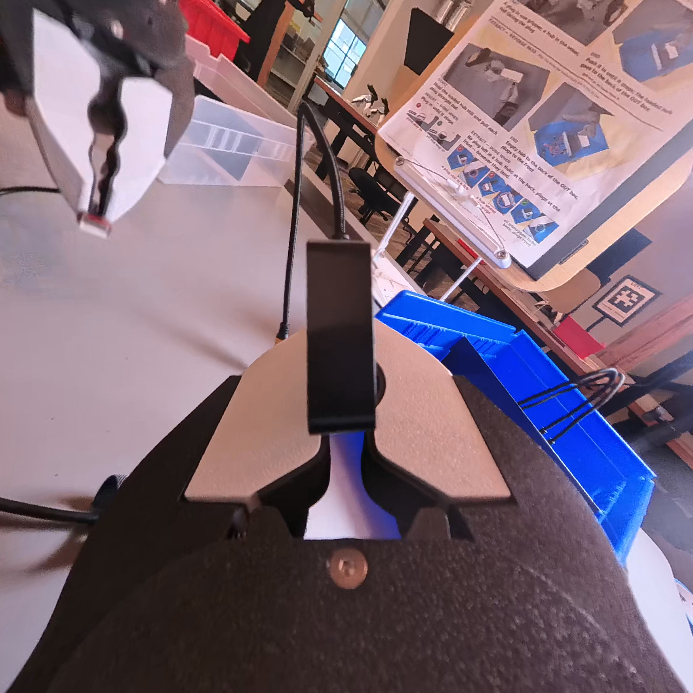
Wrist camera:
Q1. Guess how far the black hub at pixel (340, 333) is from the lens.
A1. 55 millimetres

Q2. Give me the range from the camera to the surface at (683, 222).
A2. 3484 millimetres

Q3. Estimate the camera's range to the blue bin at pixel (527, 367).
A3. 433 millimetres

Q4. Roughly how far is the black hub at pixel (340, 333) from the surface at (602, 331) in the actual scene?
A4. 2967 millimetres

